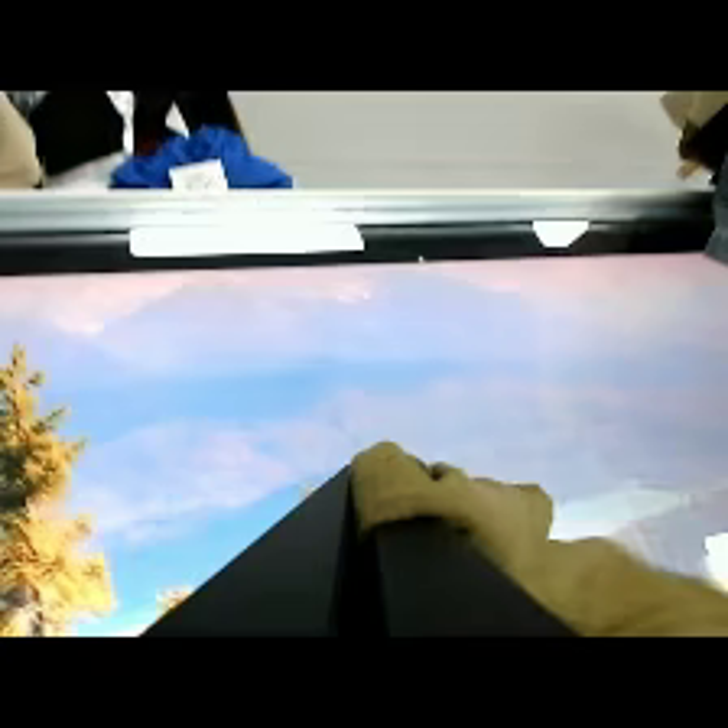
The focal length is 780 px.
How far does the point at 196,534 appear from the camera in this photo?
0.585m

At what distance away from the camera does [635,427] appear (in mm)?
767

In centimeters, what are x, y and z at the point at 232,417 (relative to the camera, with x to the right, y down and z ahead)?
(-9.1, 3.5, 66.5)

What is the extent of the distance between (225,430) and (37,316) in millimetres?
202

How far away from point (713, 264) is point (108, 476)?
2.556ft

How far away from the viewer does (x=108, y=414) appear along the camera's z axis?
25.13 inches

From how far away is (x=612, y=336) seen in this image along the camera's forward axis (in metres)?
0.849

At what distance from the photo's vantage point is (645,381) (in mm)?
813

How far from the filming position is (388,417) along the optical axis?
2.312ft

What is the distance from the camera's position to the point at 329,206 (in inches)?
32.84

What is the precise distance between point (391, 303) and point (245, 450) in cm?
24.6

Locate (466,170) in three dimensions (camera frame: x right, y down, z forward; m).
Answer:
(0.167, -0.272, 1.029)

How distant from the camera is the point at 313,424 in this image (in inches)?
26.78

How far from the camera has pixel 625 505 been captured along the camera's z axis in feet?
2.298

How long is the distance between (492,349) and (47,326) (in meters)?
0.426

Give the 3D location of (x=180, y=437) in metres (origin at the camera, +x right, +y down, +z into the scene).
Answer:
(-0.131, 0.050, 0.640)

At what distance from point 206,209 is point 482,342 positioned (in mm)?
312

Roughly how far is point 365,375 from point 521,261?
0.281 metres
